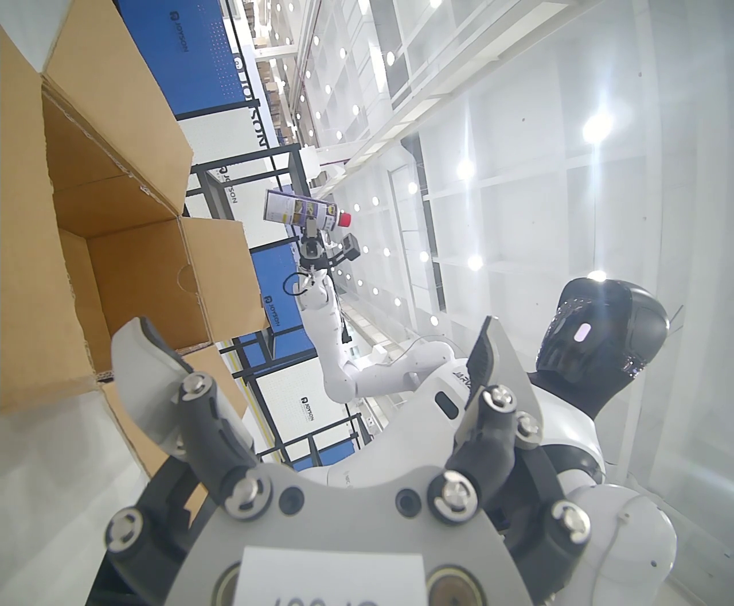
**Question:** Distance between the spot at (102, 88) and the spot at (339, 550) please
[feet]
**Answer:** 1.3 feet

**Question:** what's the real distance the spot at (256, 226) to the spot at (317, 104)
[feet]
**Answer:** 18.4 feet

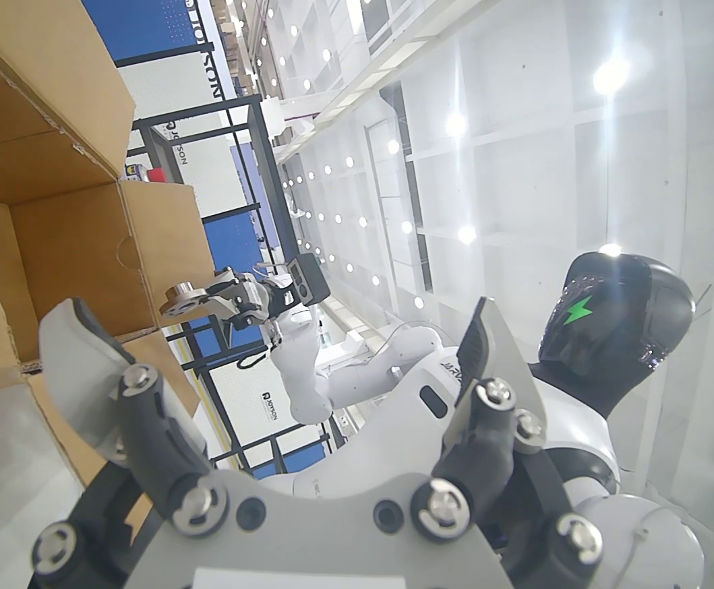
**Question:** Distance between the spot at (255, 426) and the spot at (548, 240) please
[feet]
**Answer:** 12.2 feet

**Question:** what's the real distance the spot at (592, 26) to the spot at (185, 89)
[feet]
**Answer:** 10.6 feet

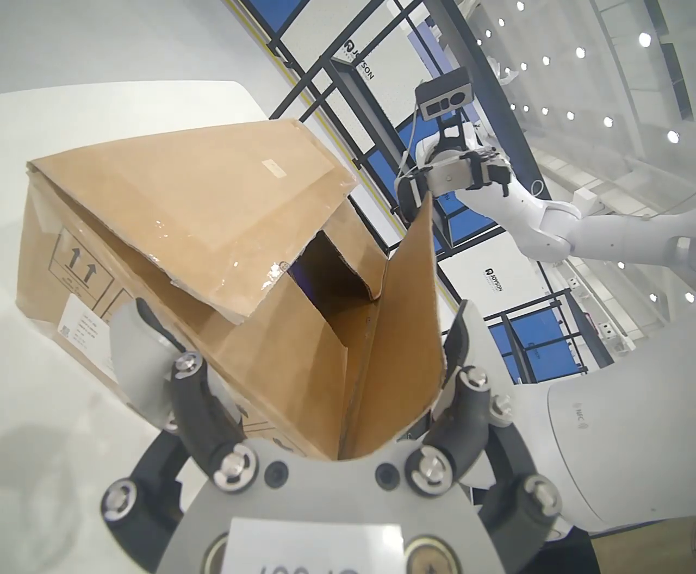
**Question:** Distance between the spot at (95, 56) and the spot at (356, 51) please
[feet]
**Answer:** 6.9 feet

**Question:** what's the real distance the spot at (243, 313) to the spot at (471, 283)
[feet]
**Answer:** 12.1 feet

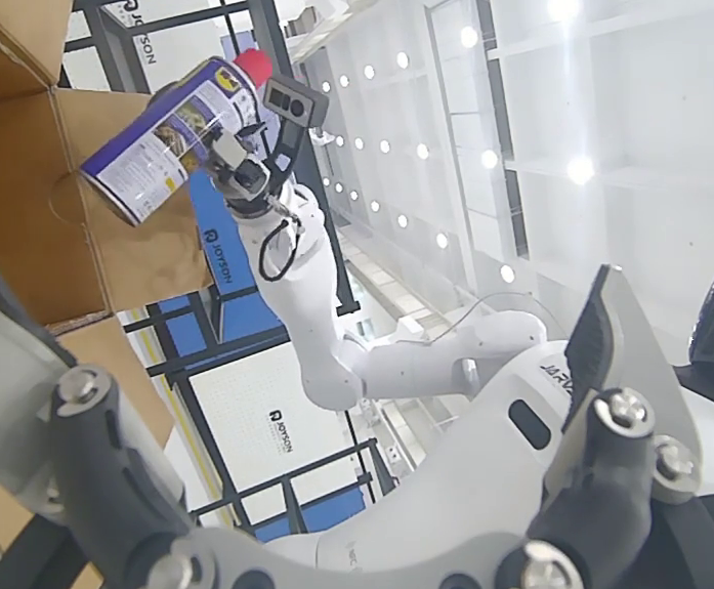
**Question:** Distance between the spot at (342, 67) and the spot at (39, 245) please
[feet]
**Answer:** 24.5 feet

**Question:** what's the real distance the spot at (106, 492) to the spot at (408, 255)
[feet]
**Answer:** 23.8 feet

